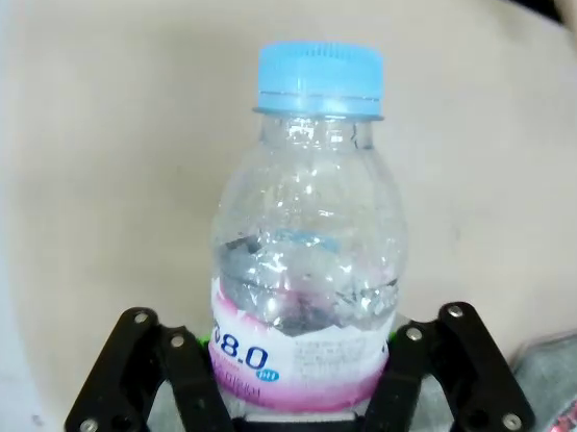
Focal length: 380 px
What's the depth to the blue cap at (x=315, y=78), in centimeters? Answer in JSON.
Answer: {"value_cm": 8.8}
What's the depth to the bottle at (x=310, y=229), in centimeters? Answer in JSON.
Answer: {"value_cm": 9.2}
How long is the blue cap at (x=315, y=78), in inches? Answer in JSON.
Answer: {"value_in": 1.3}
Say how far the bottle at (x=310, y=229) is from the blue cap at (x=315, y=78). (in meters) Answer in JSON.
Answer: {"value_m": 0.037}
